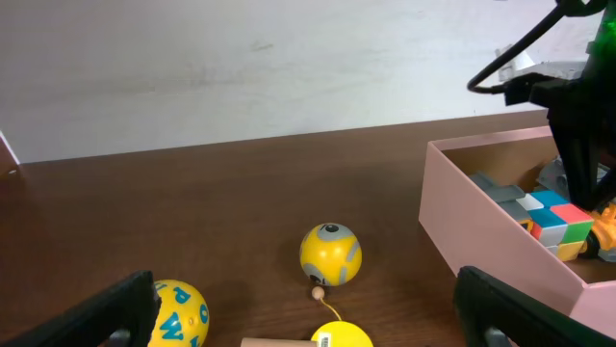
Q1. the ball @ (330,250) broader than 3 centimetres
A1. Yes.

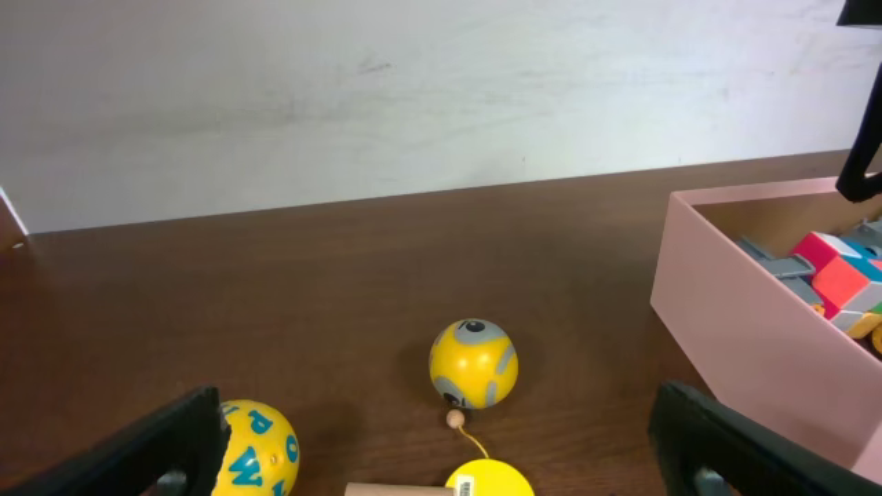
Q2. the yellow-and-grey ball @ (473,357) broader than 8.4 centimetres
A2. No.

